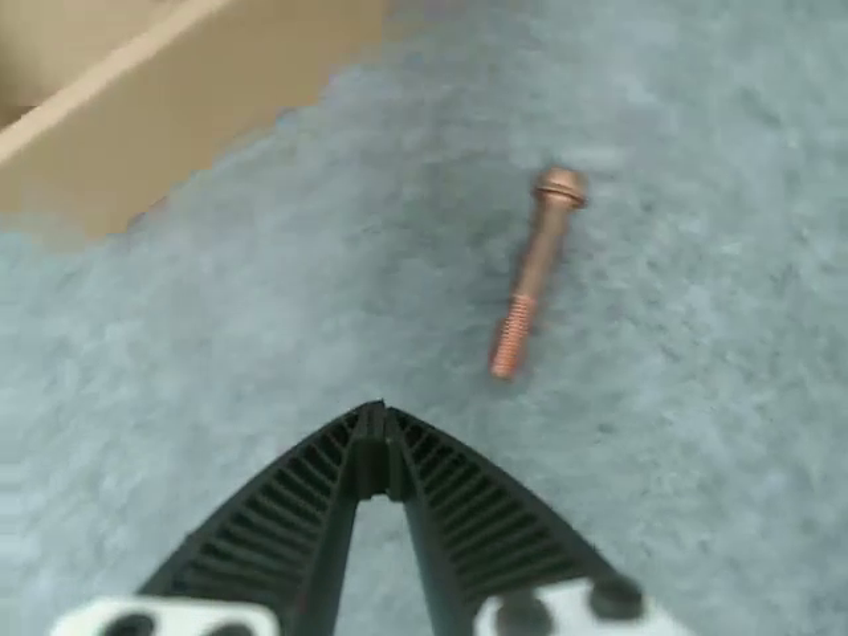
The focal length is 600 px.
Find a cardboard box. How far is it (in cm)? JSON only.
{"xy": [125, 96], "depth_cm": 16.8}
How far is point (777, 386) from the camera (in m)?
0.21
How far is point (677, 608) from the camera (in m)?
0.21
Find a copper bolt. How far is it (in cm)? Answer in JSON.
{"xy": [561, 188], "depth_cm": 20.7}
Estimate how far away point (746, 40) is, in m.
0.23
